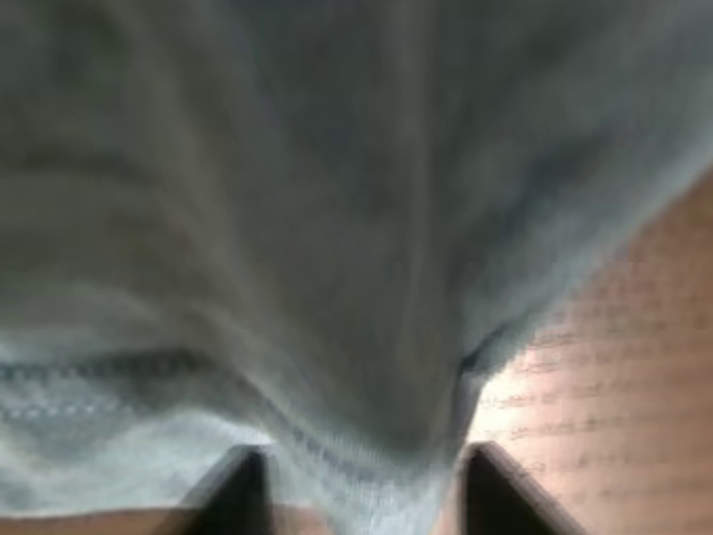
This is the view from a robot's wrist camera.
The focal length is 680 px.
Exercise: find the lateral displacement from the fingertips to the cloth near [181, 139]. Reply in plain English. The TCP must translate sideways to align with the cloth near [181, 139], by 2cm to the left.
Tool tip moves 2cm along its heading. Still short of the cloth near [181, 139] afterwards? no
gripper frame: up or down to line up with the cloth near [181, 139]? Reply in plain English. In the gripper's frame, pointing straight at the cloth near [181, 139] requires the gripper to move up.
